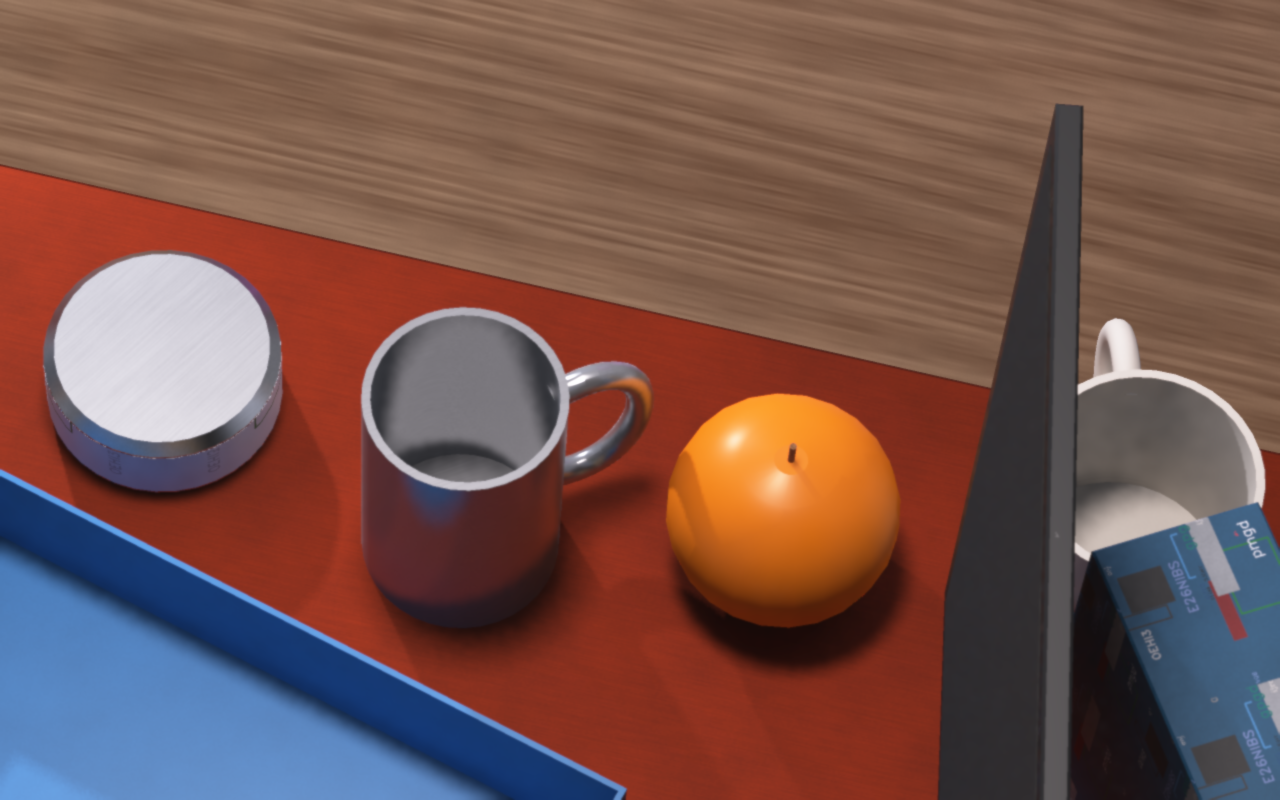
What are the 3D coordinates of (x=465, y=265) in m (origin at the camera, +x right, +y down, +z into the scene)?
(-0.094, -0.072, 2.716)

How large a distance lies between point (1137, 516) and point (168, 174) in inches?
40.05

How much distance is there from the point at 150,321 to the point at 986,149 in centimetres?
102.7

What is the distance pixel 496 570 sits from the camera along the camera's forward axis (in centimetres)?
176.5

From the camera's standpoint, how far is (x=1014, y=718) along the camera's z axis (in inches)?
55.59

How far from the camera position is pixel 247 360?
1.808 m

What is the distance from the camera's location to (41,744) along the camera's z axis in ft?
5.798

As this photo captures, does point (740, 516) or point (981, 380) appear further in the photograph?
point (981, 380)

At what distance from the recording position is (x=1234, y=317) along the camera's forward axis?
8.937ft

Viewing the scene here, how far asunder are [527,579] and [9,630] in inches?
7.25

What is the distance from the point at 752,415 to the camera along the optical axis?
69.56 inches

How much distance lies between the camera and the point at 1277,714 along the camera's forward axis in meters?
1.570

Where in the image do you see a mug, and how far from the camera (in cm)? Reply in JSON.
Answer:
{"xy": [475, 429], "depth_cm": 181.1}

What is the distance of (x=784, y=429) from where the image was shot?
1.760 meters

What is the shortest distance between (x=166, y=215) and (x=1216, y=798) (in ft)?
1.683

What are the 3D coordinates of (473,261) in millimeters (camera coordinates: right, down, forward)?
(-89, -74, 2718)

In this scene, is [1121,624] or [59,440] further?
[59,440]
